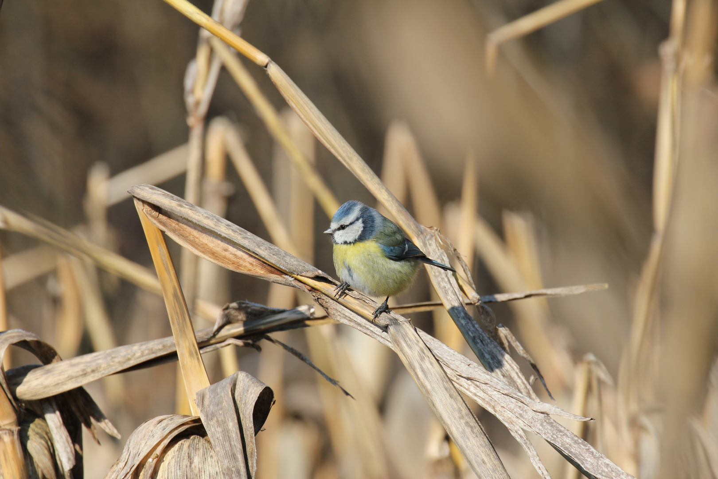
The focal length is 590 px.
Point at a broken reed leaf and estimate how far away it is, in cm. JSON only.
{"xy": [407, 225], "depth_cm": 38.7}
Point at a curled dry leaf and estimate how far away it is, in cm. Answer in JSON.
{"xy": [138, 355], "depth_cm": 35.6}
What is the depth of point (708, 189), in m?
0.25
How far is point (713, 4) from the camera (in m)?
0.32
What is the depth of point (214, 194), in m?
0.56
